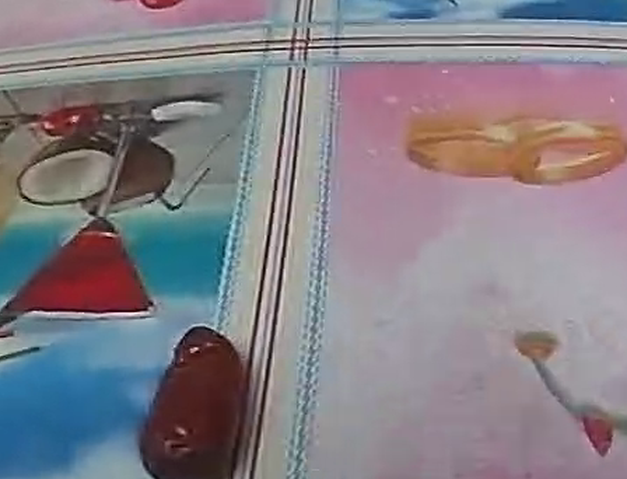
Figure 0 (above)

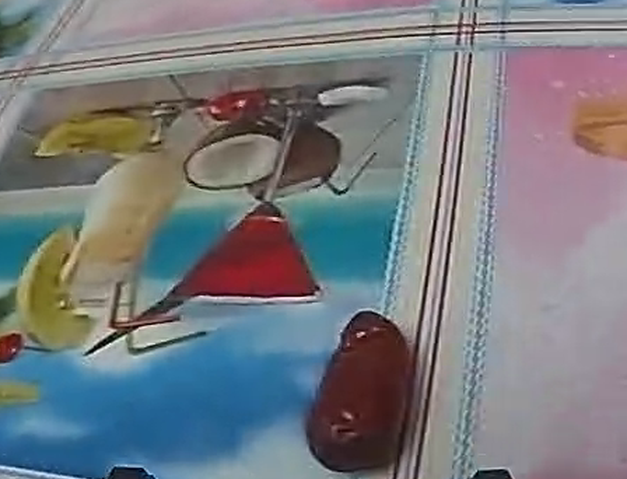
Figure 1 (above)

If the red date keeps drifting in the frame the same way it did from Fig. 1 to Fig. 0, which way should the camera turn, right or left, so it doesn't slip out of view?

left

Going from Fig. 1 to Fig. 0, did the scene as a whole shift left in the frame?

yes

